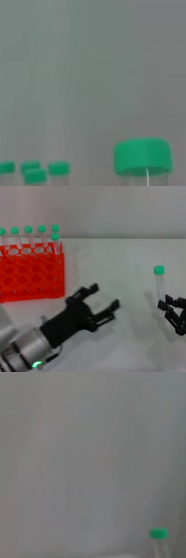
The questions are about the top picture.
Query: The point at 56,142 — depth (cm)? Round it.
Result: 67 centimetres
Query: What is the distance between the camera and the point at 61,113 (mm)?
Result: 661 millimetres
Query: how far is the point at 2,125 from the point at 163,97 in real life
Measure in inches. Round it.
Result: 10 inches
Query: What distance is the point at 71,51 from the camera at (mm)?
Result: 638 millimetres
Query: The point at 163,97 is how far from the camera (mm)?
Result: 570 millimetres
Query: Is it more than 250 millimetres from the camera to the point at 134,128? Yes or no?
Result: yes
